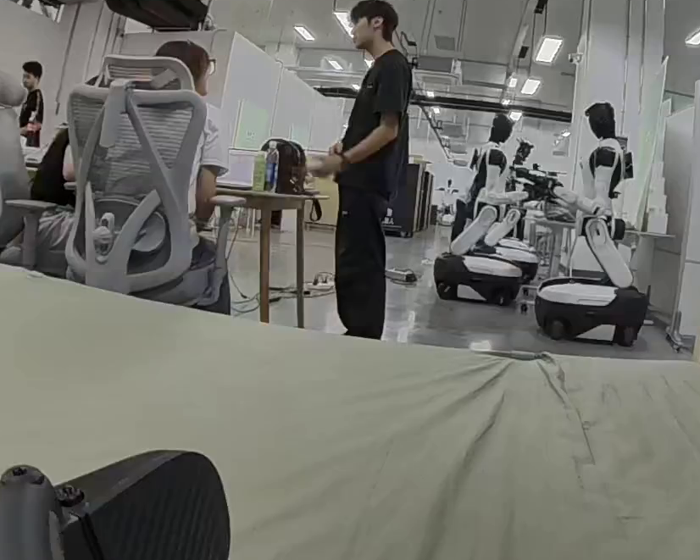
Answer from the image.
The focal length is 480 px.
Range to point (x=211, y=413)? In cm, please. The depth is 66.3 centimetres.
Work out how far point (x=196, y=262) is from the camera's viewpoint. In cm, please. It's 145.5 centimetres away.
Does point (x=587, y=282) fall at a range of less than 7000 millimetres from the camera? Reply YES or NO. YES
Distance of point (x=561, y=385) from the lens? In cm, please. Roughly 81.6 centimetres from the viewpoint.
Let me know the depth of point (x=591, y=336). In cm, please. It's 274.2 centimetres away.
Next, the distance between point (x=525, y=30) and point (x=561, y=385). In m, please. Around 7.043 metres, point to point.
